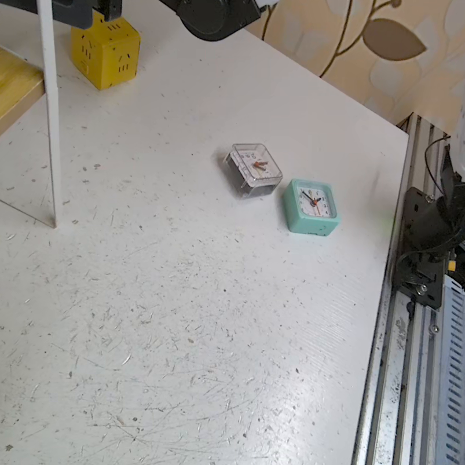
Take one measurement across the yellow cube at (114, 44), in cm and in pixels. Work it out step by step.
Actual size ≈ 8.7 cm
Opposite edges: (77, 68), (137, 31)
Apparent size = sqrt((137 - 77)^2 + (68 - 31)^2) = 70 px
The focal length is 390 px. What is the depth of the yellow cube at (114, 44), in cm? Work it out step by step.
Depth = focal length * actual size / apparent size = 390 * 8.7 / 70 = 48.5 cm
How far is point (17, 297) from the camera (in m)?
0.34
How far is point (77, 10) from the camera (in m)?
0.26
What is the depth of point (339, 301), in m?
0.46
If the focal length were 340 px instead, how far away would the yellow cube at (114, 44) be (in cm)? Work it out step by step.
Depth = focal length * actual size / apparent size = 340 * 8.7 / 70 = 42.3 cm
